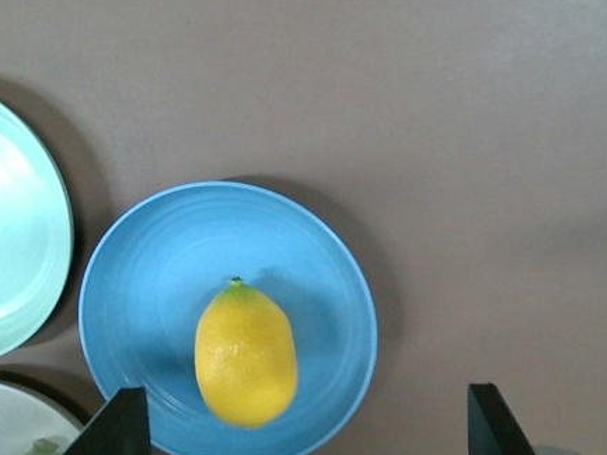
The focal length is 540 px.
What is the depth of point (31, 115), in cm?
37.0
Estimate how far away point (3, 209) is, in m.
0.372
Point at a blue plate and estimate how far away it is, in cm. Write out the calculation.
Location: (147, 277)
Edges: (120, 217), (338, 430)
Apparent span = √((338 − 120)² + (430 − 217)²) = 305 px
Real span ≈ 19.7 cm
Distance = focal length × real span / apparent span = 540 × 19.7 / 305 = 34.9 cm
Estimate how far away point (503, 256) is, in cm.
35.6
